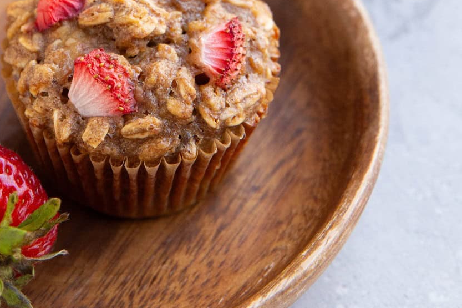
To fit around the sliced strawberry piece at (101, 85), the fingers should spread 16 millimetres.
Between the paper muffin liner at (138, 178) and the sliced strawberry piece at (101, 85), the distance is 24 millimetres.
The z-distance from the camera to the paper muffin liner at (138, 178) is 343 millimetres.
From the strawberry stem at (3, 260) to the strawberry oatmeal muffin at (140, 74) it is 52 millimetres.
